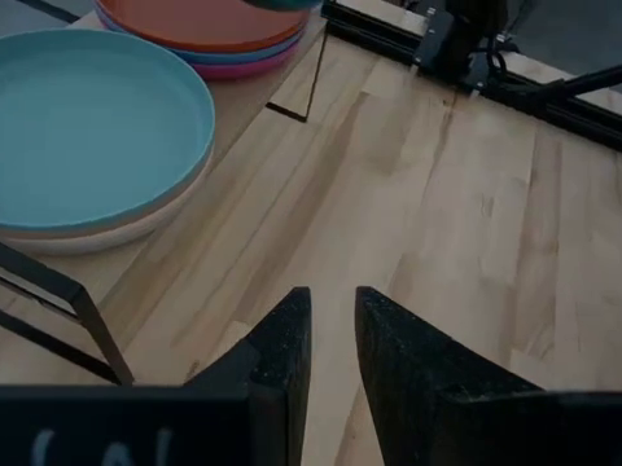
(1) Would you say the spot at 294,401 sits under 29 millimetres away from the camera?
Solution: no
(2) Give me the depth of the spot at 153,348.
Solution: approx. 371 millimetres
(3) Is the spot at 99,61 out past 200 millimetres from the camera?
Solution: yes
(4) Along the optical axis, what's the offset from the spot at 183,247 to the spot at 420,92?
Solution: approx. 248 millimetres
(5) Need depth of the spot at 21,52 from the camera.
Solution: approx. 293 millimetres
